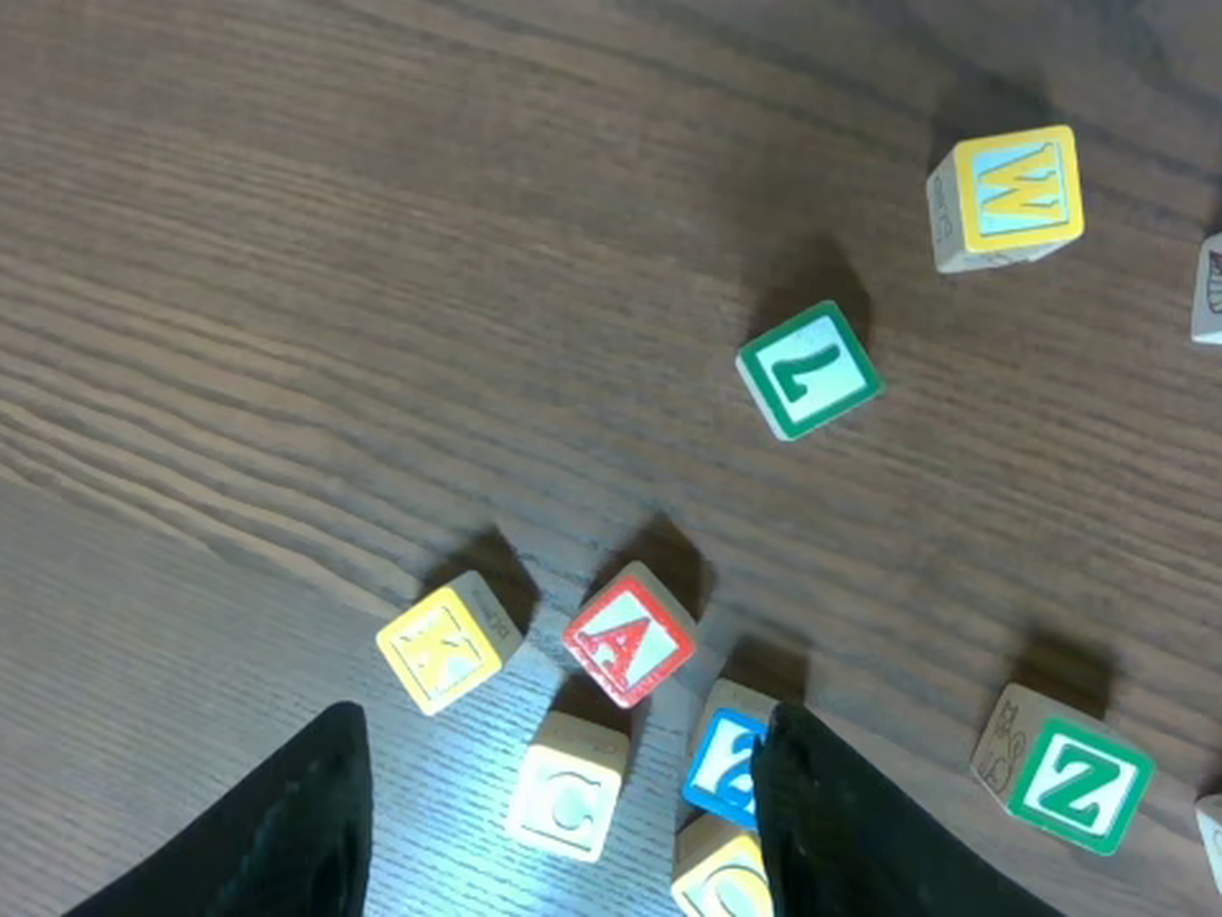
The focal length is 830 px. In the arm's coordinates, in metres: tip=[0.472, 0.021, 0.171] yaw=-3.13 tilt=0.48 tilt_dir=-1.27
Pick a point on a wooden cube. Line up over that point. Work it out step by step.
Wooden cube: at (563, 803)
Going straight down, the gripper lands at: (628, 579)
Gap right in the image ~ -0.019 m
Gap up in the image ~ -0.068 m
Image right, in the arm's axes = (cos(yaw), sin(yaw)) = (cos(-3.13), sin(-3.13)) = (-1.000, -0.012)
Image up, in the arm's axes = (-sin(yaw), cos(yaw)) = (0.012, -1.000)
Move = gap right * image right + gap up * image up = -0.019 * (-1.000, -0.012) + (-0.068) * (0.012, -1.000) = (0.018, 0.068) m
Target = tip + move = (0.472, 0.021) + (0.018, 0.068) = (0.490, 0.089) m
Length of the move = sqrt(0.018**2 + 0.068**2) = 0.070 m
Lined up already (within 0.02 m)? 0.070 >= 0.02, so no
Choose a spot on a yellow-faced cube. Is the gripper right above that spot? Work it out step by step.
Yellow-faced cube: at (451, 640)
Going straight down, the gripper lands at: (628, 579)
Gap right in the image ~ -0.053 m
Gap up in the image ~ -0.020 m
Image right, in the arm's axes = (cos(yaw), sin(yaw)) = (cos(-3.13), sin(-3.13)) = (-1.000, -0.012)
Image up, in the arm's axes = (-sin(yaw), cos(yaw)) = (0.012, -1.000)
Move = gap right * image right + gap up * image up = -0.053 * (-1.000, -0.012) + (-0.020) * (0.012, -1.000) = (0.053, 0.021) m
Target = tip + move = (0.472, 0.021) + (0.053, 0.021) = (0.525, 0.042) m
Length of the move = sqrt(0.053**2 + 0.021**2) = 0.057 m
Lined up (within 0.02 m)? 0.057 >= 0.02, so no
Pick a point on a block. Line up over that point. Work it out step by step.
Block: at (1004, 182)
Going straight down, the gripper lands at: (628, 579)
Gap right in the image ~ 0.100 m
Gap up in the image ~ 0.109 m
Image right, in the arm's axes = (cos(yaw), sin(yaw)) = (cos(-3.13), sin(-3.13)) = (-1.000, -0.012)
Image up, in the arm's axes = (-sin(yaw), cos(yaw)) = (0.012, -1.000)
Move = gap right * image right + gap up * image up = 0.100 * (-1.000, -0.012) + 0.109 * (0.012, -1.000) = (-0.099, -0.110) m
Target = tip + move = (0.472, 0.021) + (-0.099, -0.110) = (0.373, -0.089) m
Length of the move = sqrt((-0.099)**2 + (-0.110)**2) = 0.148 m
Lined up already (within 0.02 m)? 0.148 >= 0.02, so no
